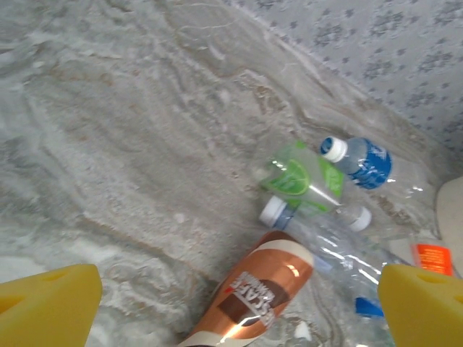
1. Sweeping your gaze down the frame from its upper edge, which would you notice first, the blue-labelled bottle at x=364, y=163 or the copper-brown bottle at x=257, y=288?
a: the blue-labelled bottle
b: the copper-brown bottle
a
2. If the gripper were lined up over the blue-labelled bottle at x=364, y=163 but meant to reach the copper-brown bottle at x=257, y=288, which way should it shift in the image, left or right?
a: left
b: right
a
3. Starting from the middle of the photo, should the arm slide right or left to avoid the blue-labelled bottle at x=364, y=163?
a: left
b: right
a
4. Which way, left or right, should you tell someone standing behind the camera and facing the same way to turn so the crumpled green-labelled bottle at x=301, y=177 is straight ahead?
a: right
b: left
a
